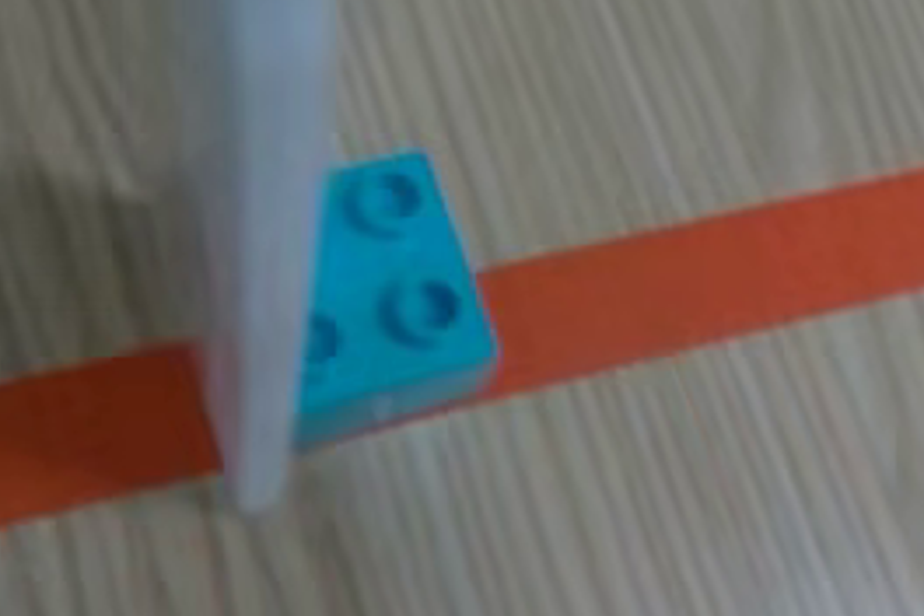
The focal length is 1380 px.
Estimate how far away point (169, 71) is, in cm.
20.9
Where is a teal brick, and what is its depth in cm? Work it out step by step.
Position in the image: (393, 285)
Edges: (329, 177), (404, 414)
Apparent size = sqrt((404 - 329)^2 + (414 - 177)^2) = 249 px
Actual size ≈ 3.4 cm
Depth = focal length * actual size / apparent size = 1380 * 3.4 / 249 = 18.8 cm
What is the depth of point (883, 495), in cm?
20.7
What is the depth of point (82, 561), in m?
0.182
